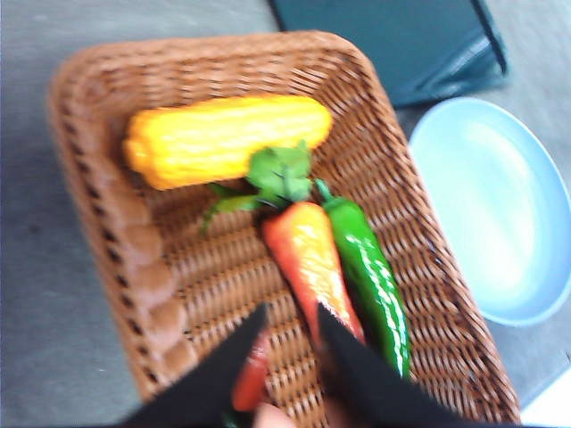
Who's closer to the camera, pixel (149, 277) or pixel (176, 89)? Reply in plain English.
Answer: It's pixel (149, 277).
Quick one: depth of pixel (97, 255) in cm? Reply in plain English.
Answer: I'd say 17.6 centimetres.
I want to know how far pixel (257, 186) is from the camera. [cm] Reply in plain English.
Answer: Looks like 24.4 centimetres.
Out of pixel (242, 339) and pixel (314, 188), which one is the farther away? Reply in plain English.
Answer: Pixel (314, 188), it's more distant.
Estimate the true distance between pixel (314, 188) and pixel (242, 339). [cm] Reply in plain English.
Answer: Approximately 17.7 centimetres.
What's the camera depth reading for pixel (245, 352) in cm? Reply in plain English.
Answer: Maybe 9.2 centimetres.
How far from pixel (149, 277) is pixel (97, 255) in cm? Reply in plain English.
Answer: The distance is about 2.9 centimetres.
